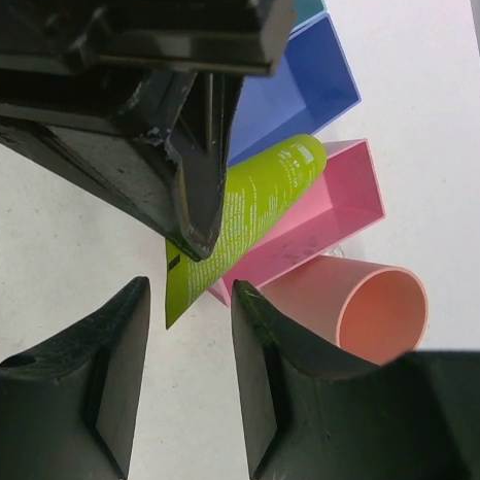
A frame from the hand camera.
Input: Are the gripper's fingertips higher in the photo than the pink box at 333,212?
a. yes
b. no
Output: b
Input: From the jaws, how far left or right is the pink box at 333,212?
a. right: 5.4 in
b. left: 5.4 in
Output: a
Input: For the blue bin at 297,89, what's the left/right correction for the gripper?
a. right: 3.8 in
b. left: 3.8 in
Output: a
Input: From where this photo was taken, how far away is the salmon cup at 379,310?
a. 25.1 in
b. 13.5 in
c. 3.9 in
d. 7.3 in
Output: b
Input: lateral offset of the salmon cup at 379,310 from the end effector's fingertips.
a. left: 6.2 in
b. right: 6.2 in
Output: b
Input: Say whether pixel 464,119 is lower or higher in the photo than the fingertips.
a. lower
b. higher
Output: b
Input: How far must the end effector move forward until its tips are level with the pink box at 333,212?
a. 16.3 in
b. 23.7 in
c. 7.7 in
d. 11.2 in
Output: c
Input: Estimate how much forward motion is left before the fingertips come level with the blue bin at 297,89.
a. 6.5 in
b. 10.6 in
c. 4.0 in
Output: b
